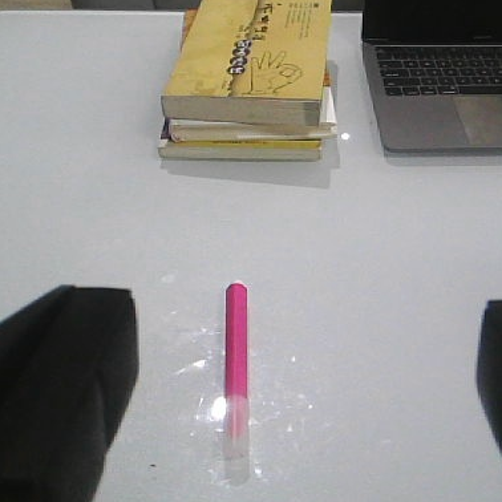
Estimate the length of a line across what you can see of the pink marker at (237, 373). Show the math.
Real size ~ 12.3 cm
Edge pixels: (237, 283), (237, 457)
Size in the image = 457 - 283 = 174 px
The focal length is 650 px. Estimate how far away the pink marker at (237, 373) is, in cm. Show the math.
Depth = focal length * real size / size in the image = 650 * 12.3 / 174 = 45.9 cm
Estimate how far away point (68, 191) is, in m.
0.578
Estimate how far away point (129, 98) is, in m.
0.688
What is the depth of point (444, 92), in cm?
70.4
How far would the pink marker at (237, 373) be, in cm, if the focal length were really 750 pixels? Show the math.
Depth = focal length * real size / size in the image = 750 * 12.3 / 174 = 53.0 cm
